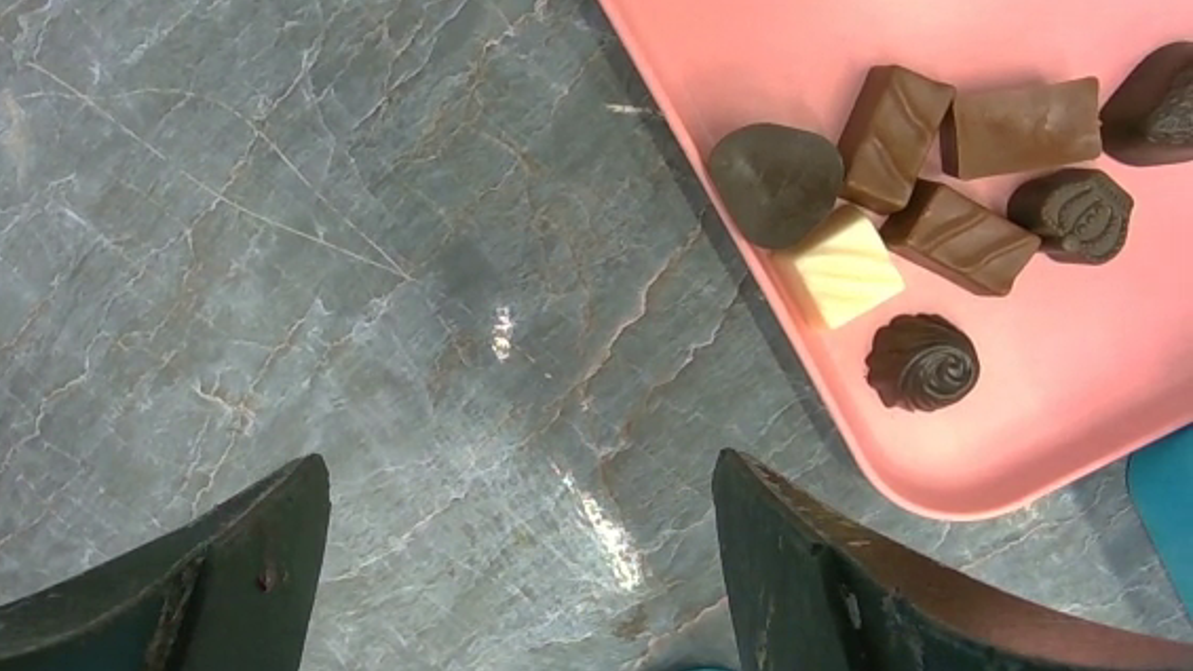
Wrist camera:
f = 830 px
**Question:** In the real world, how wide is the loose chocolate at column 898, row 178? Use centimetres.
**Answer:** Approximately 2.2 cm.

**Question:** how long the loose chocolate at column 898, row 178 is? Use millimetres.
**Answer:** 35 mm end to end.

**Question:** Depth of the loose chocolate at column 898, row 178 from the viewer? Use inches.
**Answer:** Roughly 8.5 in from the viewpoint.

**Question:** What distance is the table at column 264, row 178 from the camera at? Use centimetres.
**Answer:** I'd estimate 24.3 cm.

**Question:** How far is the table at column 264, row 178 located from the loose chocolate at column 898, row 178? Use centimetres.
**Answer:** About 17.7 cm.

